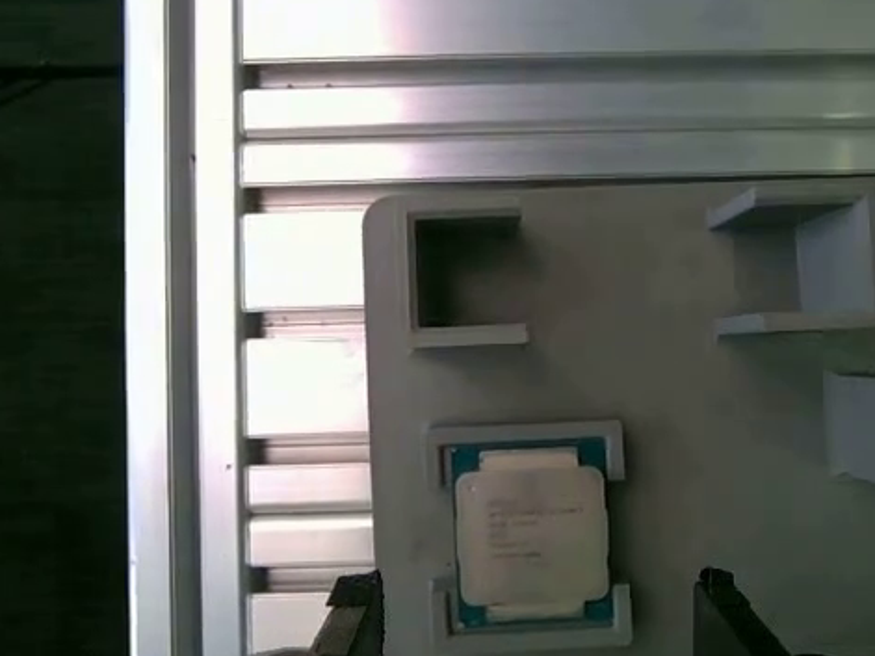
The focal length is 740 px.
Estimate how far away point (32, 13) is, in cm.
109.7
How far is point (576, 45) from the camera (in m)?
0.24
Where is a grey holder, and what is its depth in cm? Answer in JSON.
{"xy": [807, 240], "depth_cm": 22.1}
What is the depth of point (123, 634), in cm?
103.9
